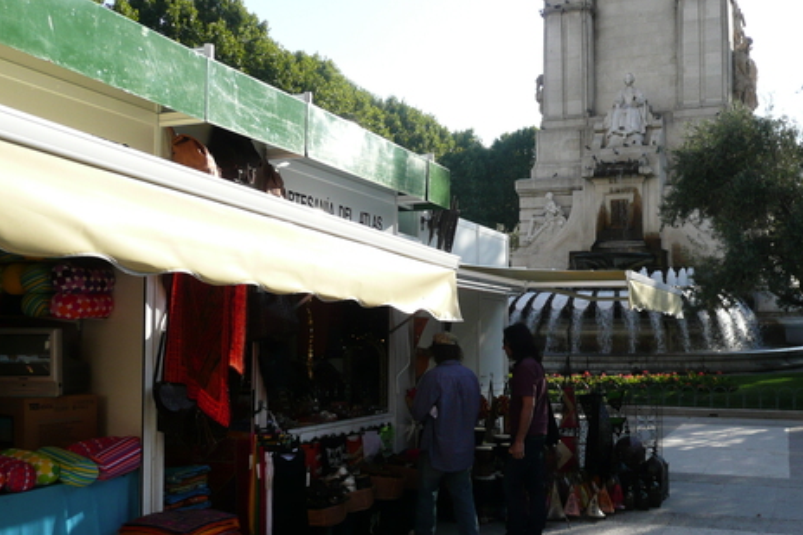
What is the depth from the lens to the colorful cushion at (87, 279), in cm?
481.8
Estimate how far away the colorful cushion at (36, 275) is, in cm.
475.8
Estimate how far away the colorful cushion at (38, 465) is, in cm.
449.6
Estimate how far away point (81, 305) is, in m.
4.824
